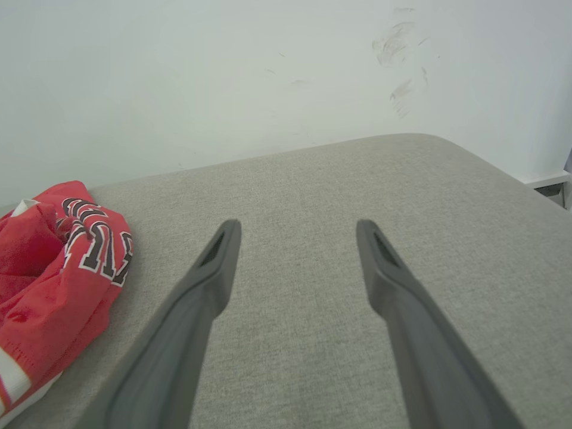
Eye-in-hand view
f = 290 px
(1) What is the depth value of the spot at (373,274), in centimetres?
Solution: 8.7 cm.
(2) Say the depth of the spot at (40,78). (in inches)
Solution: 19.7 in.
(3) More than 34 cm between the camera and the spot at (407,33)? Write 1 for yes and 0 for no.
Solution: 1
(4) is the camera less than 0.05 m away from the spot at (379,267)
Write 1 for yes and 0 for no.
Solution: 0
